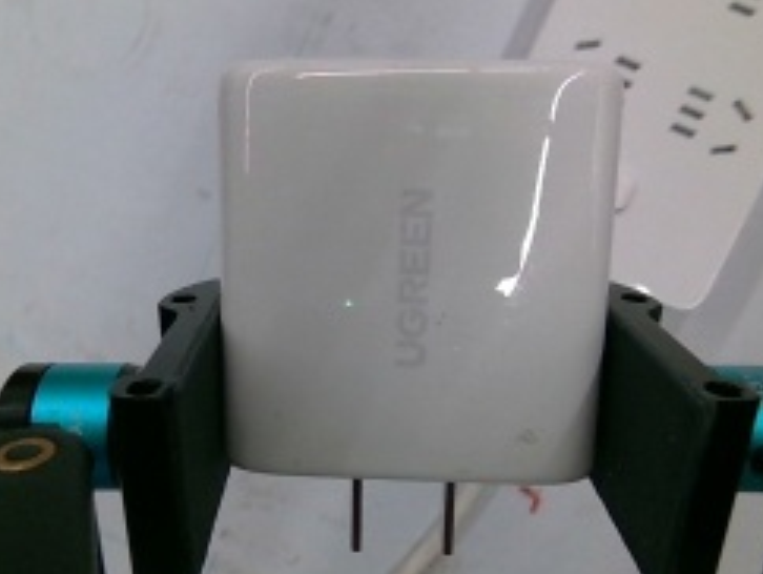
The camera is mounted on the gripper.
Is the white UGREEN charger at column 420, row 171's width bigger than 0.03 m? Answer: Yes.
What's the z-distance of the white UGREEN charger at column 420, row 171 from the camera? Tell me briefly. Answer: 0.090 m from the camera.
